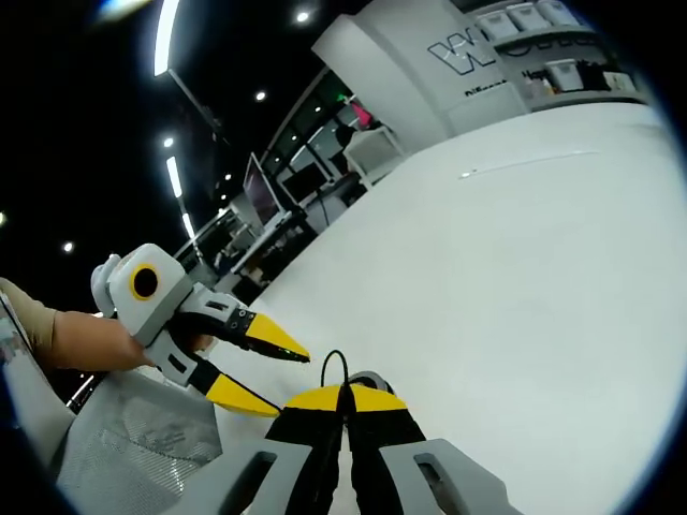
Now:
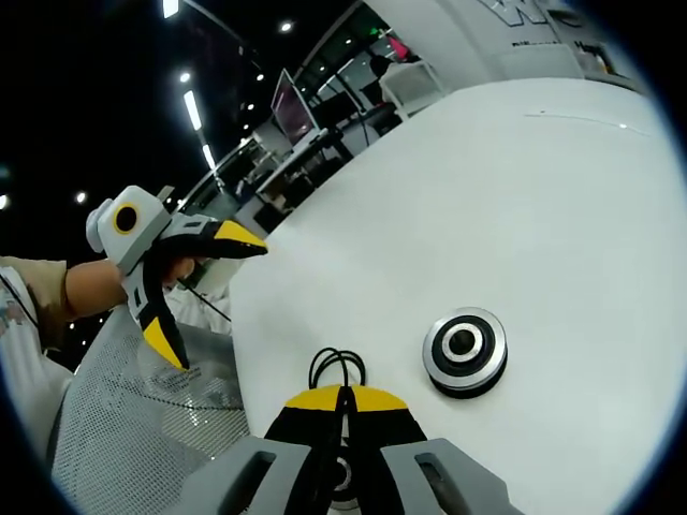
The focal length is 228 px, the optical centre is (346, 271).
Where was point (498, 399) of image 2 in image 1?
hidden
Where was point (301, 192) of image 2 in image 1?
[277, 263]
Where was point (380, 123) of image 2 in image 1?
[347, 194]
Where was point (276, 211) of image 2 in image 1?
[253, 284]
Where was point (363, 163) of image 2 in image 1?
[322, 243]
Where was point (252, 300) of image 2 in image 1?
[229, 369]
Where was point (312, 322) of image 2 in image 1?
[273, 384]
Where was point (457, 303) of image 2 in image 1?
[368, 363]
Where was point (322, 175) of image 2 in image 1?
[296, 248]
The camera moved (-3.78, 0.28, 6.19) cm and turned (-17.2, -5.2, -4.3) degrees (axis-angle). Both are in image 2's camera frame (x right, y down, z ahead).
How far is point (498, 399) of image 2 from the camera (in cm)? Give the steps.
In image 1: hidden, so can't triangulate
Estimated depth ≈ 7.7 cm
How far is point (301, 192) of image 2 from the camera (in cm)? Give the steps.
In image 1: (277, 263)
Lens distortion: small
Corrected for the turn = (277, 263) rotated by (17.2, 5.2, 4.3) degrees = (299, 188)
Parallax in y = 188 - 192 = -4 px, too small to triangulate
Estimated depth ≈ 294.5 cm
